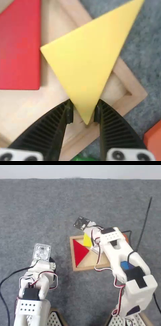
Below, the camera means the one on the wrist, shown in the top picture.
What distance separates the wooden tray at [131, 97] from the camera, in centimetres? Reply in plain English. Along the camera's viewing axis, the wooden tray at [131, 97] is 13.4 cm out.
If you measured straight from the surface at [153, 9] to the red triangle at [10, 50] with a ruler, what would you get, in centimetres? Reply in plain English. The red triangle at [10, 50] lies at a distance from the surface at [153, 9] of about 11.4 cm.
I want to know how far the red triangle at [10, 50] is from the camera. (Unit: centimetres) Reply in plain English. Measured from the camera, the red triangle at [10, 50] is 11.2 cm away.
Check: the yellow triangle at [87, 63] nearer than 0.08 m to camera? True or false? false
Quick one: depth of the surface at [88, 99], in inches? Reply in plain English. The distance between the lens and the surface at [88, 99] is 5.0 in.
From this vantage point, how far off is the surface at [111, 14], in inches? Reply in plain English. The camera sees the surface at [111, 14] at a depth of 4.3 in.
